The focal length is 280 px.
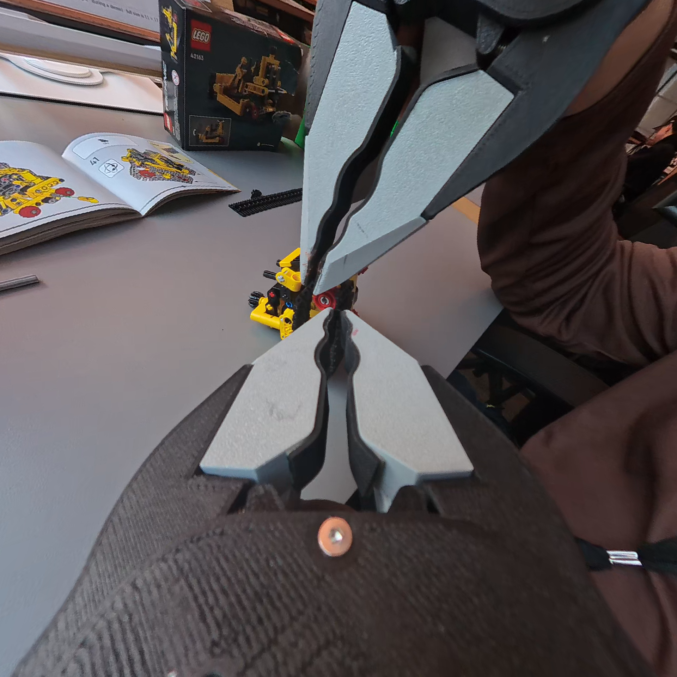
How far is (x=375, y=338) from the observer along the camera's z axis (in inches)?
4.28

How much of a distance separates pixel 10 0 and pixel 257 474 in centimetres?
42.1

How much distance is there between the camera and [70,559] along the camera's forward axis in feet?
0.364

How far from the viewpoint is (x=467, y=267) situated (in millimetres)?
400

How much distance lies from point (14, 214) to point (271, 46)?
31.0 cm

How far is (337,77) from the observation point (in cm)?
10.3

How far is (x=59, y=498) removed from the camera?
0.121m

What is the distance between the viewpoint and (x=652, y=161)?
102.33 inches

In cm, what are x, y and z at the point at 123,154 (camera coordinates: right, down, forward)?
(-19.8, -16.9, 26.1)

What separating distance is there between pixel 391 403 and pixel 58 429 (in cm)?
15.9

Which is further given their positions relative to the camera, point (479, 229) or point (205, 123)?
point (205, 123)

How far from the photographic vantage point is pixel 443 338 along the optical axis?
28.1 cm

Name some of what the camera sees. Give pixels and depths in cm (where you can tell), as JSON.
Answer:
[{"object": "grey strip", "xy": [18, 284], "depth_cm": 16.8}, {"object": "red wheel", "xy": [324, 300]}, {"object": "open instruction booklet", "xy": [110, 176], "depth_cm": 24.9}, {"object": "dark lego box", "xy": [234, 80], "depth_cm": 31.9}, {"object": "small yellow lego bulldozer model", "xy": [273, 304], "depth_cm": 19.1}, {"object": "grey table", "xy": [146, 348], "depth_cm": 17.4}]

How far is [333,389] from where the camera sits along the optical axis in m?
0.202

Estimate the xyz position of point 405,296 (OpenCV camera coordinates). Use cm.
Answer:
(7.2, -4.6, 30.6)

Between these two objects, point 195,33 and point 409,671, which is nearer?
point 409,671

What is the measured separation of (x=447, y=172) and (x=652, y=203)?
3.303 metres

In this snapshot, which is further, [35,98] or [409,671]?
[35,98]
